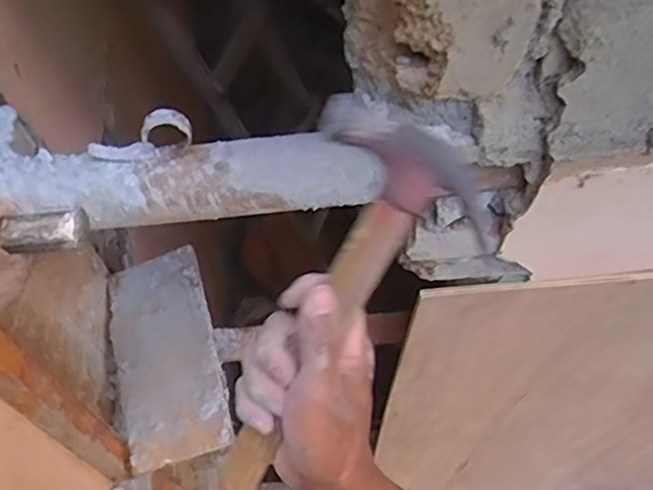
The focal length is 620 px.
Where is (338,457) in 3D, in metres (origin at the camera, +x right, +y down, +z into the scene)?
(0.007, 0.129, 0.362)

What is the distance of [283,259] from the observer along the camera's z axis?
2.940 metres

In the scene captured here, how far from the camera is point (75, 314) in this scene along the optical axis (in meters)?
0.975

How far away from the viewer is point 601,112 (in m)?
0.538

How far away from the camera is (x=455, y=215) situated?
66.4 centimetres

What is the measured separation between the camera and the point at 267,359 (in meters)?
0.382

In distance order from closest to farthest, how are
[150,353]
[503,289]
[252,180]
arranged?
[252,180]
[503,289]
[150,353]

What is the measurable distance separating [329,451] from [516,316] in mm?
568

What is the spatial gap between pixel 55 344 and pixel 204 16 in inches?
50.36

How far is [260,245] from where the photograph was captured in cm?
292.0

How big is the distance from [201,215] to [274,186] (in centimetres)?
8.0

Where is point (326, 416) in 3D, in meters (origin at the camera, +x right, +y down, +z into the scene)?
(0.000, 0.101, 0.355)

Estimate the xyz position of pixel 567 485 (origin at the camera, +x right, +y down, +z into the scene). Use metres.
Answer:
(0.645, 0.647, 1.621)

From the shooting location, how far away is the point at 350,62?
0.583 meters

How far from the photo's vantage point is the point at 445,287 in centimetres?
77.9

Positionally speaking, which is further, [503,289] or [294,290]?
[503,289]

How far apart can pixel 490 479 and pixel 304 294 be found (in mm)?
1302

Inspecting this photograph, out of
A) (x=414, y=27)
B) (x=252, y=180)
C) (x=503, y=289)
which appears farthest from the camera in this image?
(x=503, y=289)

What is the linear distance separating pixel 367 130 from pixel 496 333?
615 millimetres

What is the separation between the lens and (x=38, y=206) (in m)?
0.583

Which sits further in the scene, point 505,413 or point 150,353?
point 505,413

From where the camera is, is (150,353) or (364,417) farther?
(150,353)

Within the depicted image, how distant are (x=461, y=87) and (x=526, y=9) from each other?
0.263ft
